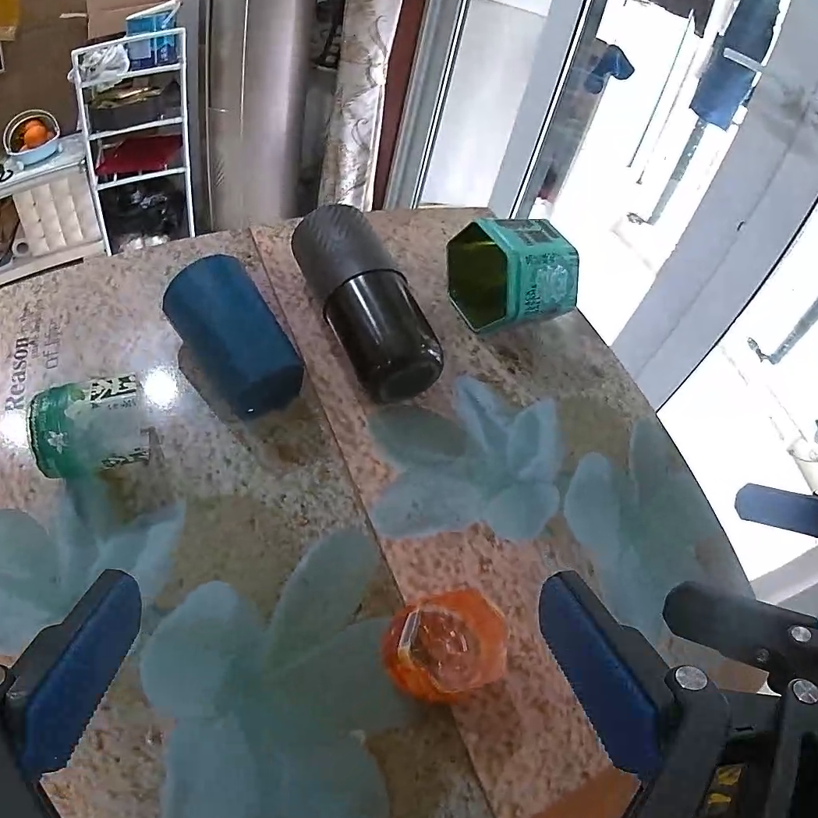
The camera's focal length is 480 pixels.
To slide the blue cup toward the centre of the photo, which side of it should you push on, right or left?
left

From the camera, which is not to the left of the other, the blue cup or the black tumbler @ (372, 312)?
the black tumbler

